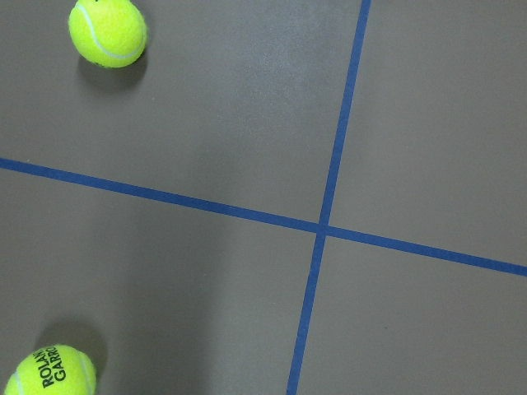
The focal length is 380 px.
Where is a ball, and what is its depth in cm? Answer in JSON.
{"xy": [109, 32], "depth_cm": 33.7}
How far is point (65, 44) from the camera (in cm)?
39.0
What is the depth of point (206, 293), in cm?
37.5
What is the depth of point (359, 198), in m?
0.390
